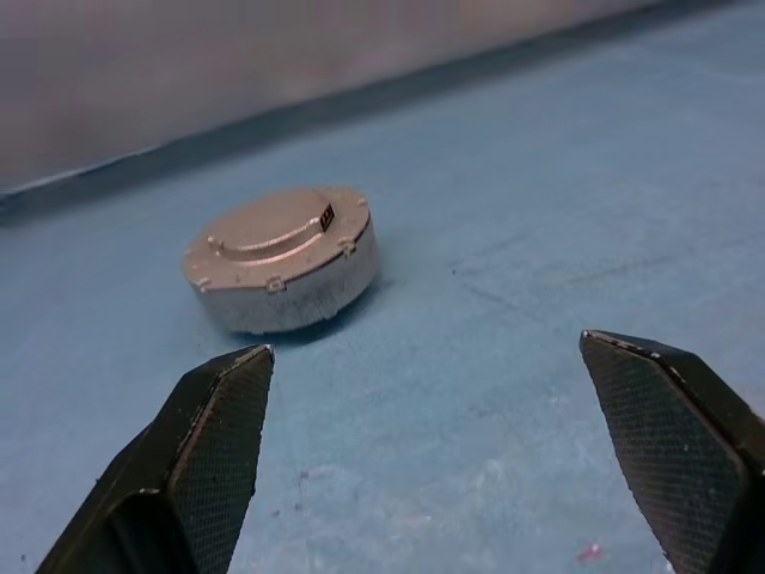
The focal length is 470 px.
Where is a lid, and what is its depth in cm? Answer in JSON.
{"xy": [269, 242], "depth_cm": 21.8}
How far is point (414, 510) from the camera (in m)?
0.16
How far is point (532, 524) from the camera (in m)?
0.15
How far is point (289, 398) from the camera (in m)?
0.21
